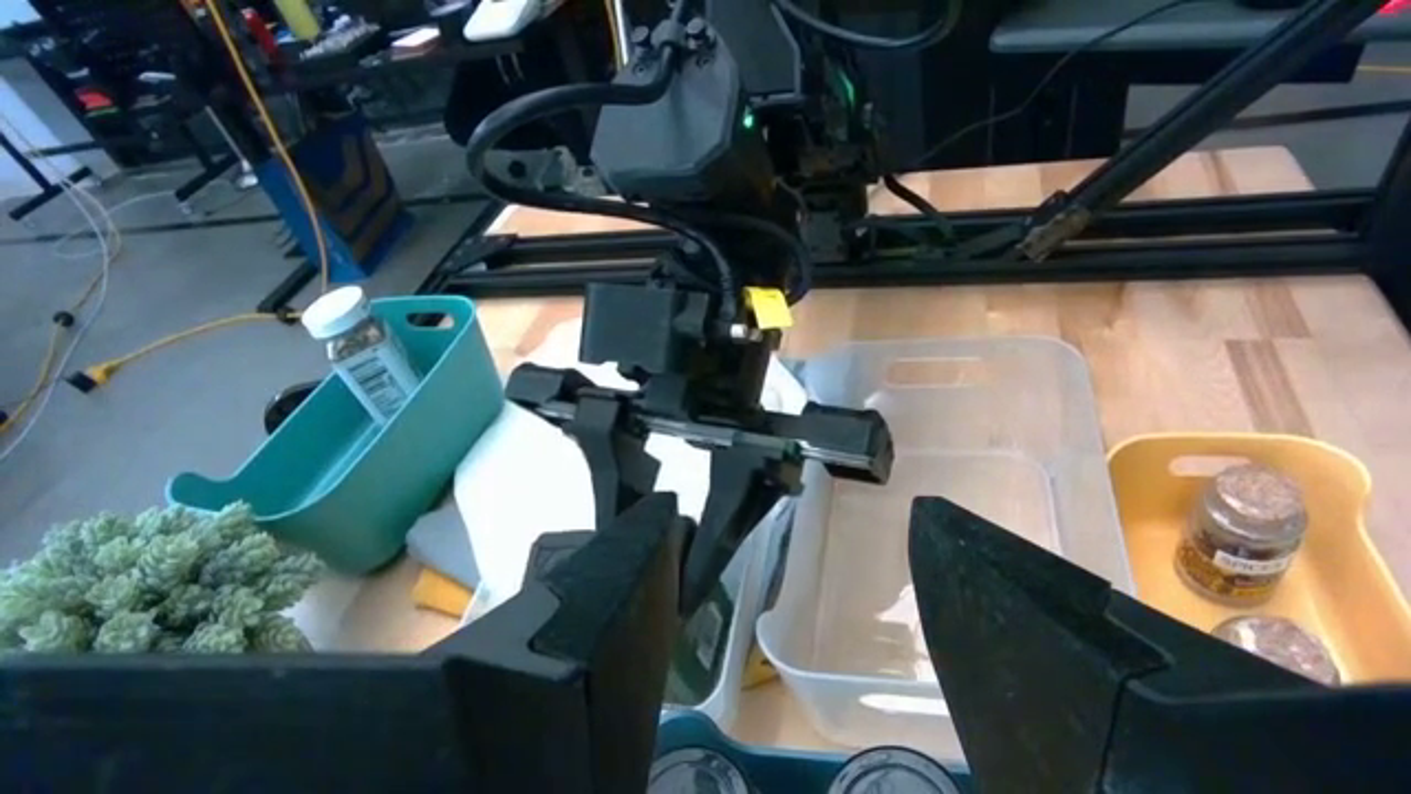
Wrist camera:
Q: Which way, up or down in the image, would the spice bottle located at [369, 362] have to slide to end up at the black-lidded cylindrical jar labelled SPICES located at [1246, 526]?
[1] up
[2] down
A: [2] down
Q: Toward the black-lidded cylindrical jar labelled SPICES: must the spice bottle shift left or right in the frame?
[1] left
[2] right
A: [2] right
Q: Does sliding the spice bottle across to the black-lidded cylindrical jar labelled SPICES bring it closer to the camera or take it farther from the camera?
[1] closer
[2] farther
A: [1] closer
